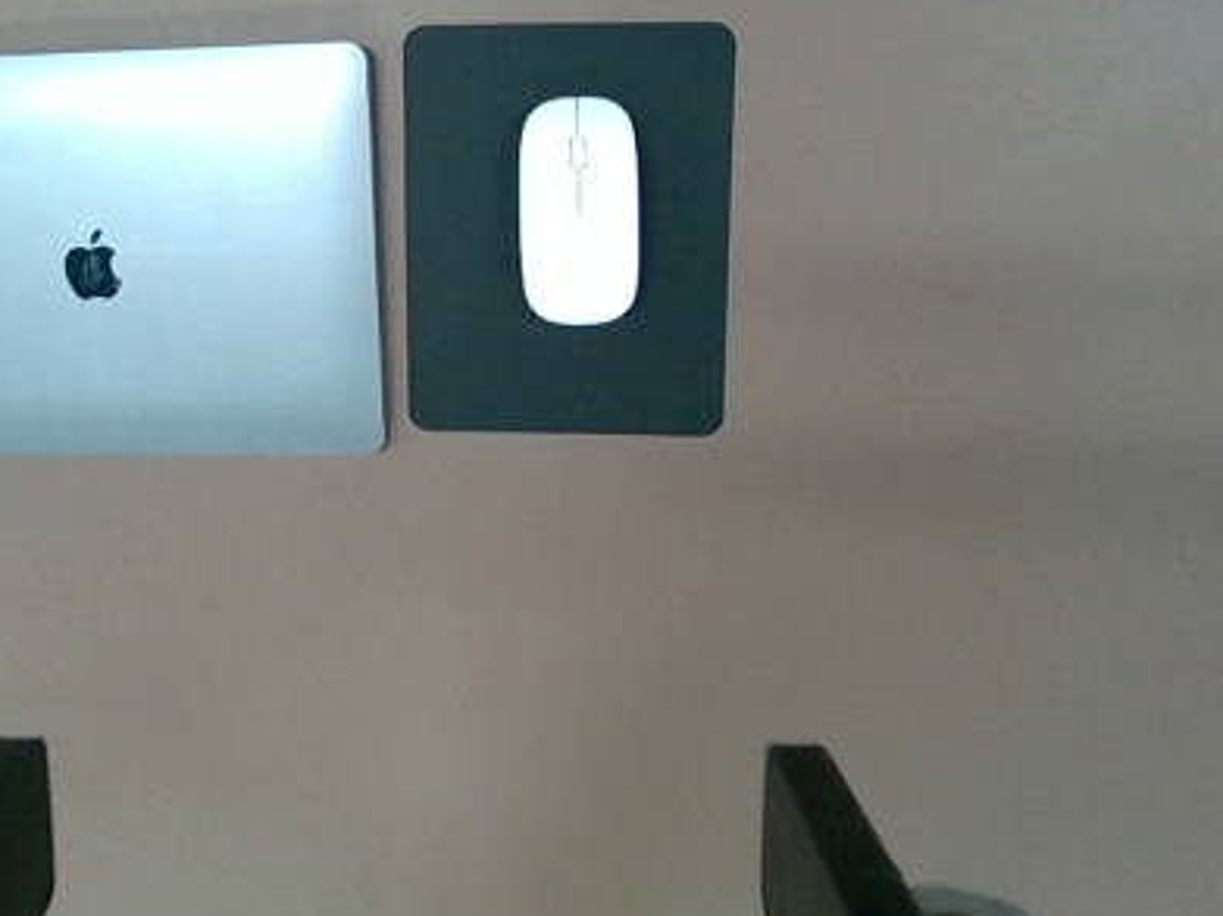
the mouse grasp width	58 mm
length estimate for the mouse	112 mm
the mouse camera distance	589 mm
